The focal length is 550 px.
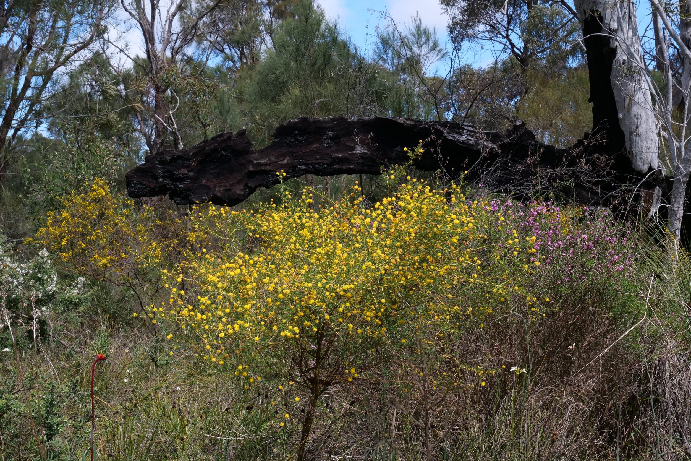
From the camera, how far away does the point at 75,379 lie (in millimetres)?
2514

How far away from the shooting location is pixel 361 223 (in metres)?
2.71

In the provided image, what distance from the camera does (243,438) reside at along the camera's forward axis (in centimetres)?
260

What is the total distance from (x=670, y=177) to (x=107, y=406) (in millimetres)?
5622

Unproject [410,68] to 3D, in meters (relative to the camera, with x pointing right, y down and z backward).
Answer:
(1.19, -2.98, -10.11)

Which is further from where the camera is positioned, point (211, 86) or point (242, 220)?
point (211, 86)

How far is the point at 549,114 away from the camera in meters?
10.4

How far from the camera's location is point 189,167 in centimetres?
593

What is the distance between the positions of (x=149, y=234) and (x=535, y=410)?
530 centimetres

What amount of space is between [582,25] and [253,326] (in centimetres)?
541

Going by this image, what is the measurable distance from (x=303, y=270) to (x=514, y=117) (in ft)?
31.3

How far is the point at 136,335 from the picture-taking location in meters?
5.07

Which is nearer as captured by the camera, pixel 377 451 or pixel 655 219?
pixel 377 451

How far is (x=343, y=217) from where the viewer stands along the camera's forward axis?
3.30 m

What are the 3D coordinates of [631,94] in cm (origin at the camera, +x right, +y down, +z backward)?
(291, -138, -559)

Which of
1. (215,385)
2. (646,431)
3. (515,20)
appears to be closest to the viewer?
(646,431)

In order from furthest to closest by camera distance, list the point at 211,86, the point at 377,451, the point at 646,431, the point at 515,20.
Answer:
1. the point at 515,20
2. the point at 211,86
3. the point at 646,431
4. the point at 377,451

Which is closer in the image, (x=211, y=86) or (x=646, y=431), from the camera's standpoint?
(x=646, y=431)

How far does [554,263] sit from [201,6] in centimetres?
1399

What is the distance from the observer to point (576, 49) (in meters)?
12.8

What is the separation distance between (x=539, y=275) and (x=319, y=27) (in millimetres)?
7677

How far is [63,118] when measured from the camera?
9891mm

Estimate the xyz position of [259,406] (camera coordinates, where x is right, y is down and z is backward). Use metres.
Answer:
(-0.44, 0.89, -2.79)
